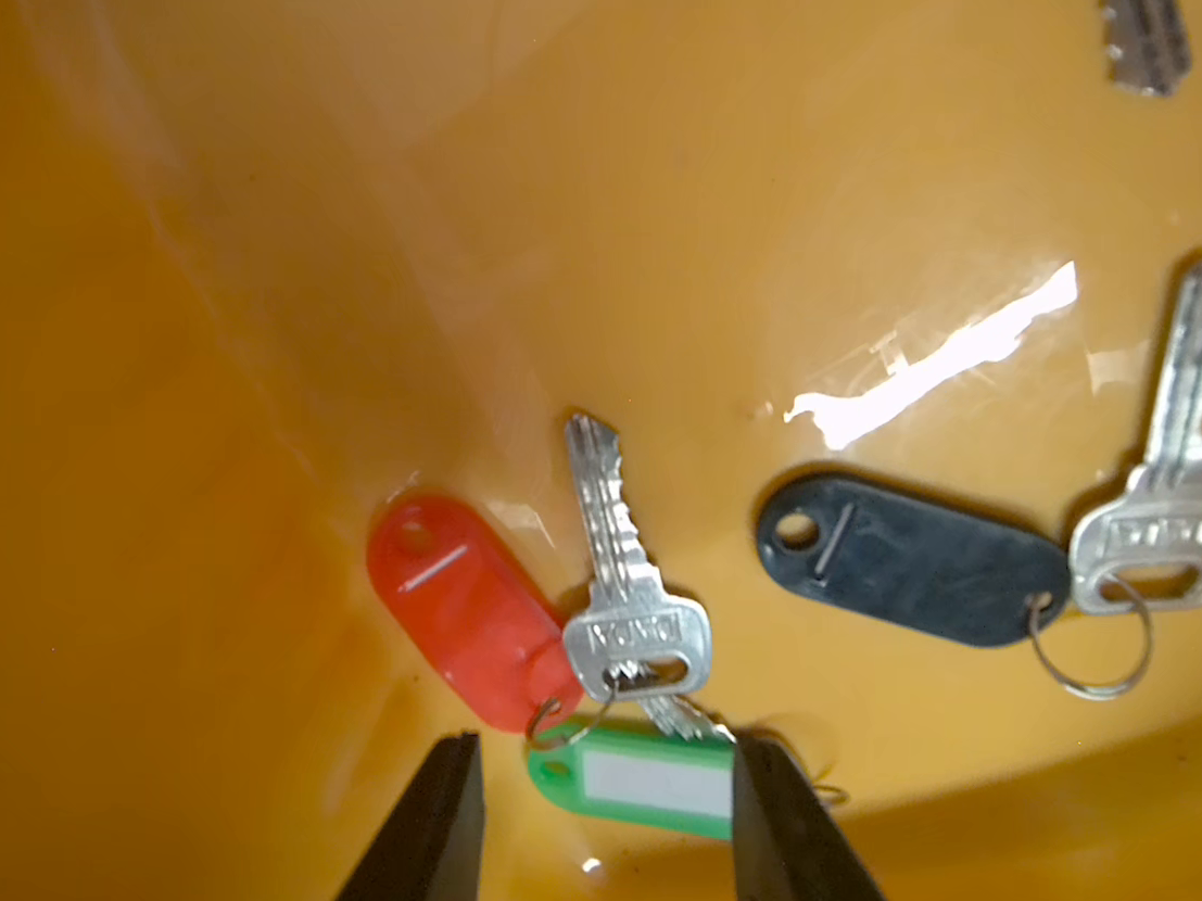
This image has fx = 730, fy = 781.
The 3D distance between the black tag at (861, 547) and the white label at (622, 777) comes to 6.5 cm.
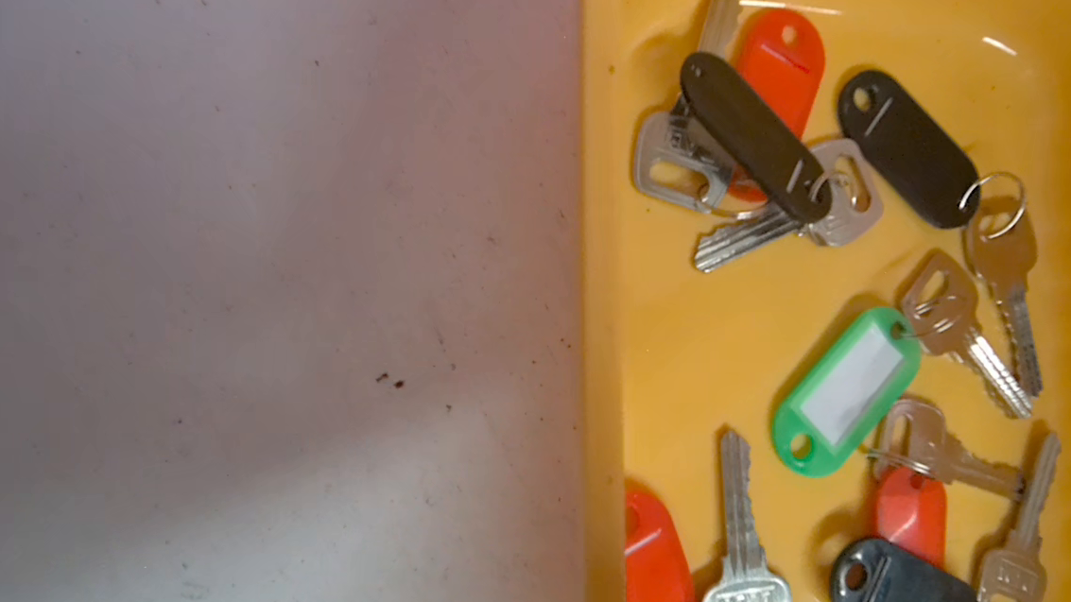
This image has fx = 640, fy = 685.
The 3D distance between the black key at (906, 143) and the green tag at (849, 391) comes to 6.5 cm.
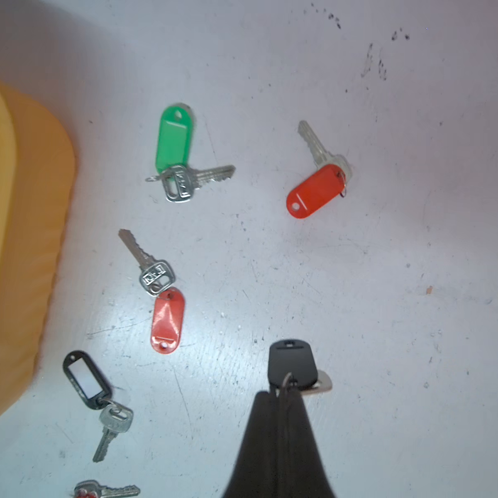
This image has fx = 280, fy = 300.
The 3D distance between the silver key at (157, 277) and the green key at (177, 118) comes to 11.0 cm.
